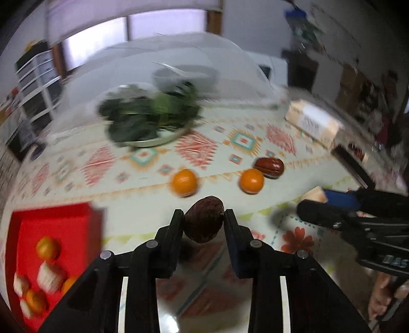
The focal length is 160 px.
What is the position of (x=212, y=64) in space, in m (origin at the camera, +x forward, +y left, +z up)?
(0.367, -0.026, 0.305)

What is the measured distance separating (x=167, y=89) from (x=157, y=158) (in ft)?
0.621

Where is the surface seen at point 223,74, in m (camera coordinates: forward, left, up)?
(0.374, -0.052, 0.272)

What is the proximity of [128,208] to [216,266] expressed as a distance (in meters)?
0.131

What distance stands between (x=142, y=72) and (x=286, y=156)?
43.9 centimetres

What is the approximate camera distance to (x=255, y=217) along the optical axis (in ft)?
0.619

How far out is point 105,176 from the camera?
0.727 feet

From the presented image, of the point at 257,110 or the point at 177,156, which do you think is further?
the point at 257,110

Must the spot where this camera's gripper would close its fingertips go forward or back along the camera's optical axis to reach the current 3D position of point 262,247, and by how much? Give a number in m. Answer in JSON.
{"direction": "back", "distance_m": 0.056}

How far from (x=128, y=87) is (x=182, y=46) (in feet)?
0.697

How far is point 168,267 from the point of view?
6.7cm

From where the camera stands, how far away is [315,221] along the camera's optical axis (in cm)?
10.1

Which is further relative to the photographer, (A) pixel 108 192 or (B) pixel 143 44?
(B) pixel 143 44

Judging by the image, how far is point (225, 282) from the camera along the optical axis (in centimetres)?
13.6

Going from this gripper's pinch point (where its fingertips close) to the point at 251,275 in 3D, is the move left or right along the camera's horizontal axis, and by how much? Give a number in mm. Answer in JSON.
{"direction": "right", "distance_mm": 25}

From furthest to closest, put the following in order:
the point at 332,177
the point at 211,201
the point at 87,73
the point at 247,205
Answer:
1. the point at 87,73
2. the point at 332,177
3. the point at 247,205
4. the point at 211,201

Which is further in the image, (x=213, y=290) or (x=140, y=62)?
(x=140, y=62)

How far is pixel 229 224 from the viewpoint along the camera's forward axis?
0.103 metres

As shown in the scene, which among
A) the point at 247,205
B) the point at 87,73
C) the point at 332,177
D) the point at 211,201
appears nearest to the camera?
the point at 211,201

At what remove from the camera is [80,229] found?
155 mm

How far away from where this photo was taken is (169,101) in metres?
0.259

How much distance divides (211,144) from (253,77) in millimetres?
256

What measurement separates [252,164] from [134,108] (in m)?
0.225

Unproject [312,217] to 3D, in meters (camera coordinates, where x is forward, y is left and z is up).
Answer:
(0.103, -0.089, -0.036)

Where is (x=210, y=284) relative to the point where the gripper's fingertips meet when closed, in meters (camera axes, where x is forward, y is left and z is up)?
(0.004, -0.007, -0.082)

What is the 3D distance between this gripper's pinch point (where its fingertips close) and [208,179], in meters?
0.099

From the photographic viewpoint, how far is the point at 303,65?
0.998 meters
